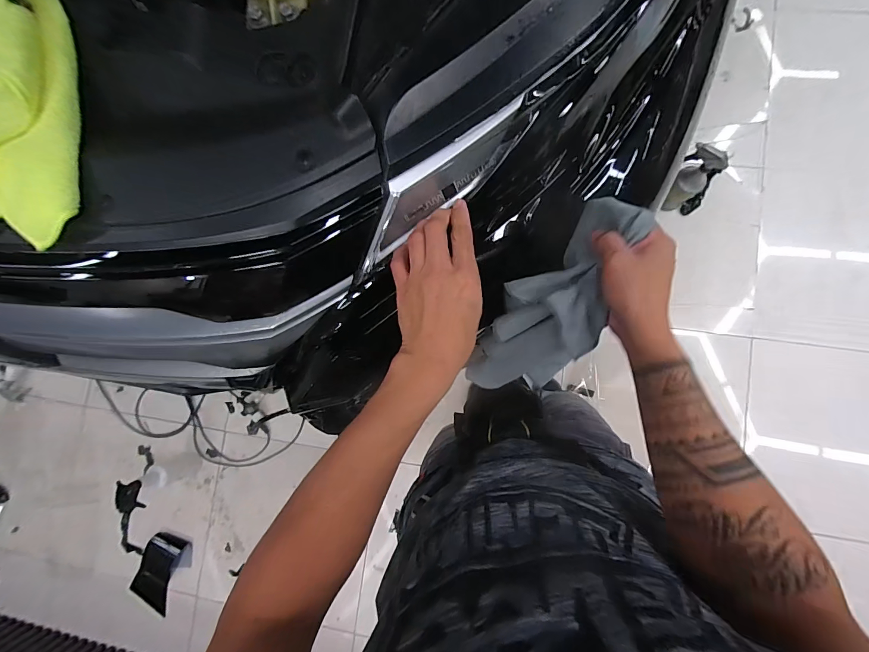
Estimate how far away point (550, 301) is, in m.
0.364
